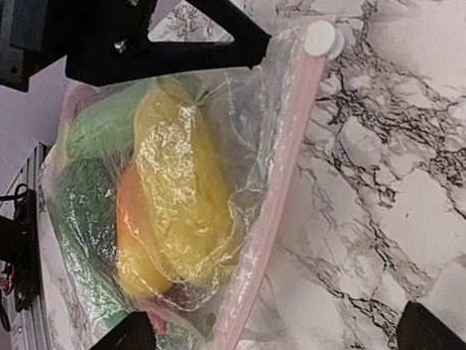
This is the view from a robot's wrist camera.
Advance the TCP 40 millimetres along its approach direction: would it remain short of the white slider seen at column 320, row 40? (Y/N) Y
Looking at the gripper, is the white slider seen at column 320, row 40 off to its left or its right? right
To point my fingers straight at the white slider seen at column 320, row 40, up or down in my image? up
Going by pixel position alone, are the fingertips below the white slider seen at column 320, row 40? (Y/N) Y
